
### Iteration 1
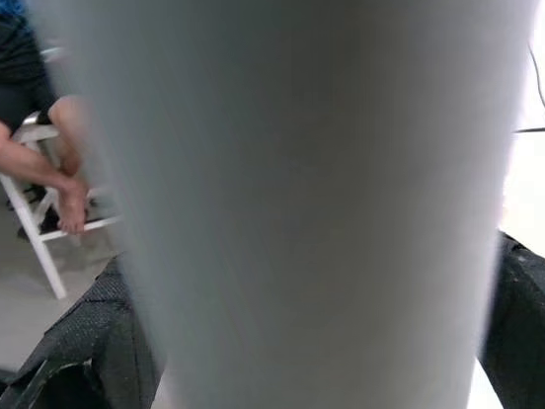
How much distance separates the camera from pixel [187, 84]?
4.8 cm

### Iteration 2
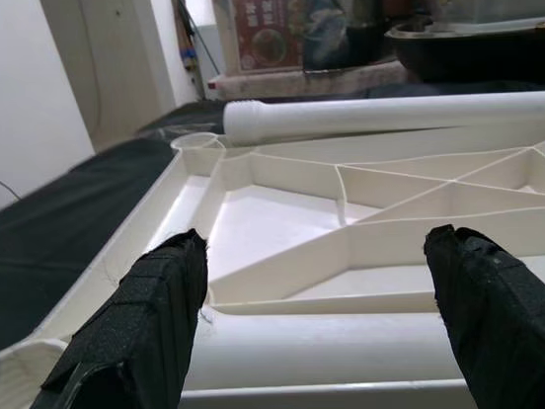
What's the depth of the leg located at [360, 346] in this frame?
16.7 cm
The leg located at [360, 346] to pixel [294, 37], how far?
98.4 cm
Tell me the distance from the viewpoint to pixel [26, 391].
19.4 cm

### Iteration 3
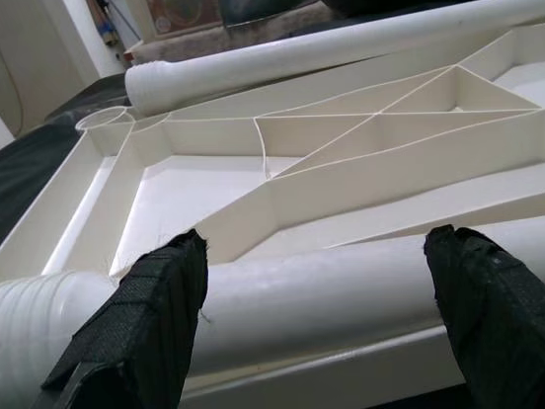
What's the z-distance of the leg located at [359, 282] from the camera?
12.6 cm
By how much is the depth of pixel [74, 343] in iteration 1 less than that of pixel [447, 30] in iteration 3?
29.2 cm
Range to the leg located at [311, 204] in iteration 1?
5.1 cm

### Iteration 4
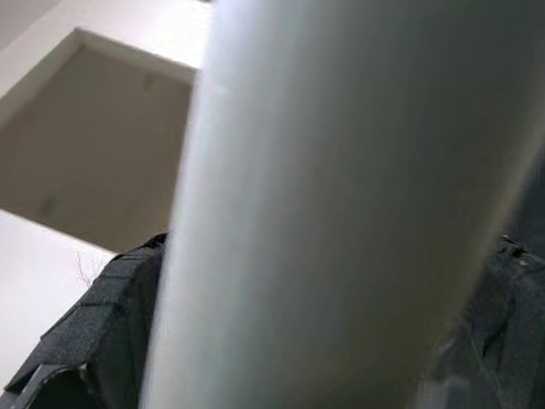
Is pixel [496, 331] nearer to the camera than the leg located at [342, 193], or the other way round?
The leg located at [342, 193]
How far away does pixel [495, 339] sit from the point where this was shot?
7.5 cm
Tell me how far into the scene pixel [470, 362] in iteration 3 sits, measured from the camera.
8.1 cm
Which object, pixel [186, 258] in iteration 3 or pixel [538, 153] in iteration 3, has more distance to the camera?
Pixel [538, 153] in iteration 3
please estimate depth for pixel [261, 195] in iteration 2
39.8 cm
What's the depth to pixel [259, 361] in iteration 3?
12.8 cm
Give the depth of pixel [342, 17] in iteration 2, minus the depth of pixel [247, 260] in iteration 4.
92.7 cm
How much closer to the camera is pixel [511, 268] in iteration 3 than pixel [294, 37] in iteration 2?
94.8 cm
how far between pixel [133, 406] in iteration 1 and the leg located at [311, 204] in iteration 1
5.0 cm
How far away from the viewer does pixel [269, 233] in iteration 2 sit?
32.5 cm
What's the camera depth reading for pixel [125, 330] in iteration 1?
6.8 cm
